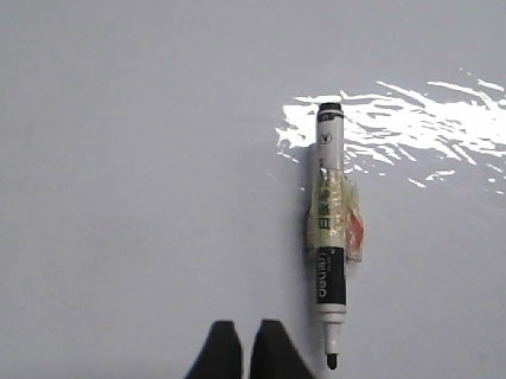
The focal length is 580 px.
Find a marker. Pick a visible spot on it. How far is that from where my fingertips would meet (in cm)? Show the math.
Where the fingertips would meet: at (246, 362), depth ≈ 11.6 cm
Marker: at (331, 136), depth ≈ 30.7 cm
Forward = object depth − fingertip depth = 30.7 − 11.6 = 19.1 cm
Right of the fingertips ≈ 4.4 cm
Down from the fingertips ≈ -6.5 cm
Straight-line distance = √(forward² + right² + down²) = √(19.1² + 4.4² + (-6.5)²) = 20.6 cm
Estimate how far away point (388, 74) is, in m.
0.354
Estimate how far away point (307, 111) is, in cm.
34.3
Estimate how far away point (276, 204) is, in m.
0.321
